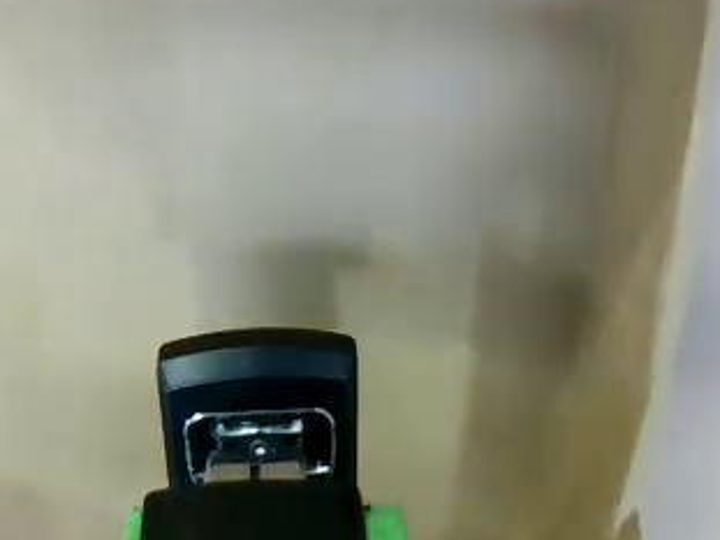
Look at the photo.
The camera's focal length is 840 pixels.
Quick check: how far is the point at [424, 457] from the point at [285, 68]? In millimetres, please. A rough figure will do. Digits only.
103
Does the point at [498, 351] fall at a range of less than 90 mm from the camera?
No
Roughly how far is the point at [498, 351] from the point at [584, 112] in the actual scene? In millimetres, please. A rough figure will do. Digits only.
60
